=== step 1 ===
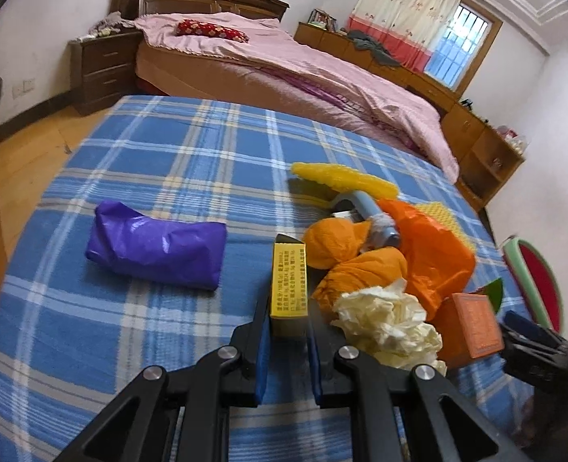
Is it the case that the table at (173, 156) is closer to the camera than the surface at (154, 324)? No
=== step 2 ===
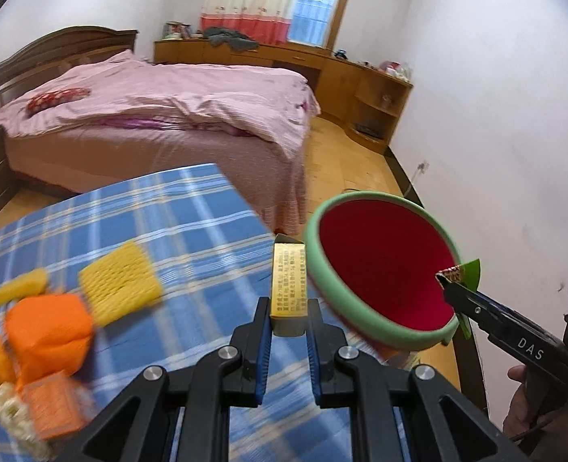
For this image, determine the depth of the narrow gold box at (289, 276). 109 millimetres
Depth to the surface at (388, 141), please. 2202 millimetres
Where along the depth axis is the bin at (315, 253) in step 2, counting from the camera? 256 millimetres
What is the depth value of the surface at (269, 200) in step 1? 188 millimetres
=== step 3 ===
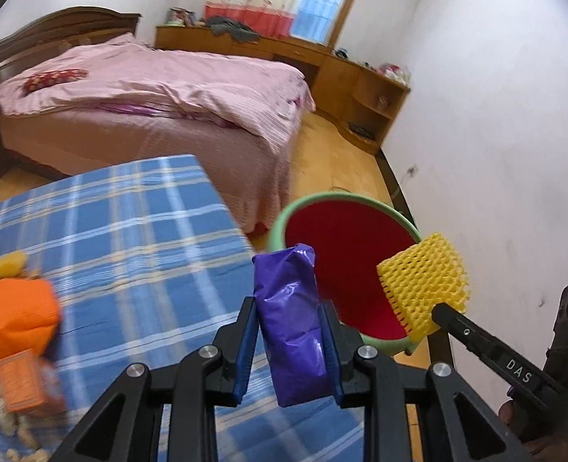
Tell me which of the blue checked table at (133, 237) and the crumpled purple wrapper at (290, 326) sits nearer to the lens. The crumpled purple wrapper
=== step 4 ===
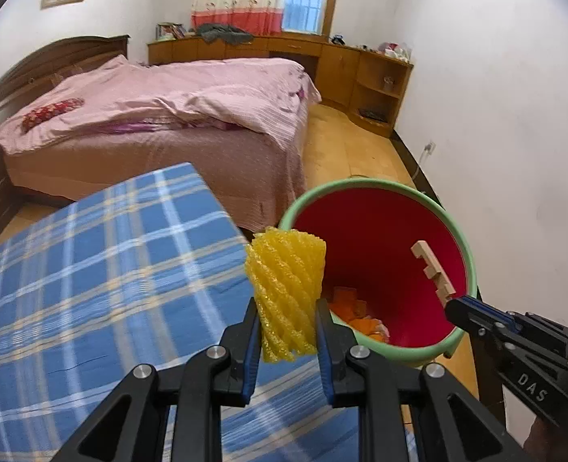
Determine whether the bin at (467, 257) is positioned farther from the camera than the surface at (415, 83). No
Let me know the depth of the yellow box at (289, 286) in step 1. 107 millimetres
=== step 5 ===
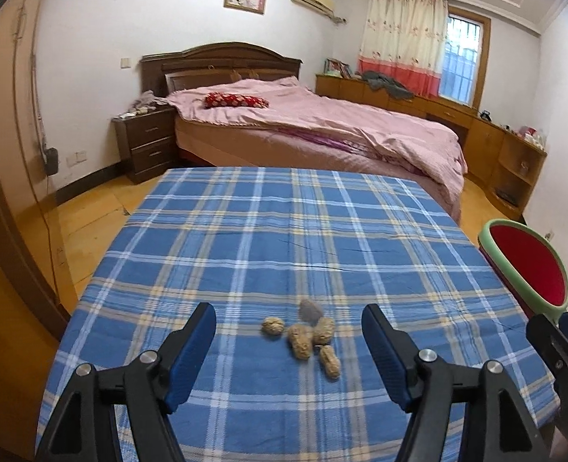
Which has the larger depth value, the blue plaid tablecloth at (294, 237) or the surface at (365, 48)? The surface at (365, 48)
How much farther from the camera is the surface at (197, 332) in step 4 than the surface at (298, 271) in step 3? 70 millimetres
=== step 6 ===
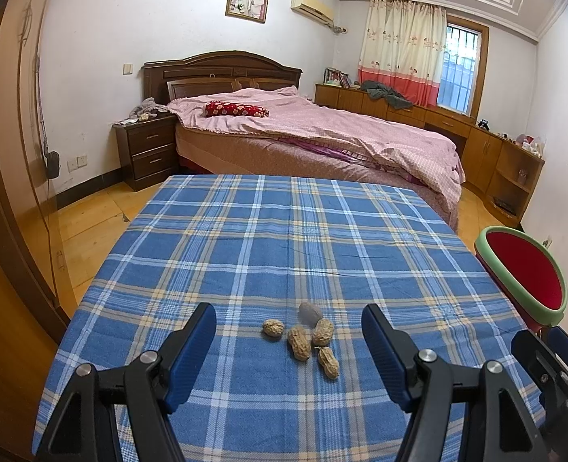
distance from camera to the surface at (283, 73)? 2624 millimetres
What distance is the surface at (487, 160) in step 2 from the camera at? 872 millimetres
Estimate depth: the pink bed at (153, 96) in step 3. 703 millimetres
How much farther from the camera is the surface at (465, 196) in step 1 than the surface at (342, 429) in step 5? 1935 millimetres
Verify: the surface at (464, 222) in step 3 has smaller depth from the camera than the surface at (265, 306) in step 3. No
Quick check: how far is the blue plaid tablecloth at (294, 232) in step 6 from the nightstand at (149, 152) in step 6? 1698 millimetres
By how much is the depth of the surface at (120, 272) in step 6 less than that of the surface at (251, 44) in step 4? 2058 millimetres
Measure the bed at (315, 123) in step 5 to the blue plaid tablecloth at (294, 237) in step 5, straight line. 973 millimetres
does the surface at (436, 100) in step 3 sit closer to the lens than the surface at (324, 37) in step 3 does Yes
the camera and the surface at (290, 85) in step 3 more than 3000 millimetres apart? No
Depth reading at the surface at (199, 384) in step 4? 61 millimetres
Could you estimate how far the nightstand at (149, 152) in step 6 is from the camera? 1579 millimetres
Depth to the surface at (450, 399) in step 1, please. 45 millimetres
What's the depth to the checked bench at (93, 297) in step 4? 188 millimetres
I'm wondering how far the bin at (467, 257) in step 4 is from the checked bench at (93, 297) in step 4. 425 millimetres
